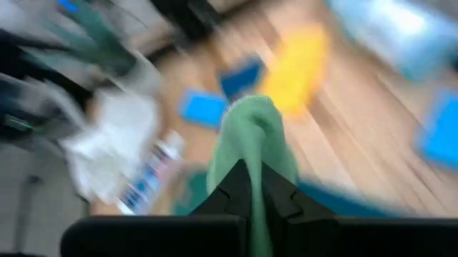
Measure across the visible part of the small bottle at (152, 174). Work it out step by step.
Actual size ≈ 5.7 cm
Edge pixels: (141, 167), (165, 183)
Apparent size = √((165 - 141)² + (183 - 167)²) = 29 px
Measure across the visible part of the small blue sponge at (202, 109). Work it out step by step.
Actual size ≈ 6.9 cm
Edge pixels: (199, 123), (207, 93)
Apparent size = √((207 - 199)² + (123 - 93)²) = 31 px
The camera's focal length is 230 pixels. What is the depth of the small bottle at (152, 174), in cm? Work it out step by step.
Distance from the camera = focal length · actual size / apparent size = 230 · 5.7 / 29 = 45.2 cm
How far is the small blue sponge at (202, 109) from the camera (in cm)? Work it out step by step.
Distance from the camera = focal length · actual size / apparent size = 230 · 6.9 / 31 = 51.2 cm
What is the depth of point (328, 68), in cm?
44.4
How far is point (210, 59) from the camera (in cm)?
56.2
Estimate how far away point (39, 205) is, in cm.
173.7
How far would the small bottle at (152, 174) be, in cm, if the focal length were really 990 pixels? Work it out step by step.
Distance from the camera = focal length · actual size / apparent size = 990 · 5.7 / 29 = 194.6 cm
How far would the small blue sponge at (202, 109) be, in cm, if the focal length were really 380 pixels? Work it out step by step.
Distance from the camera = focal length · actual size / apparent size = 380 · 6.9 / 31 = 84.6 cm
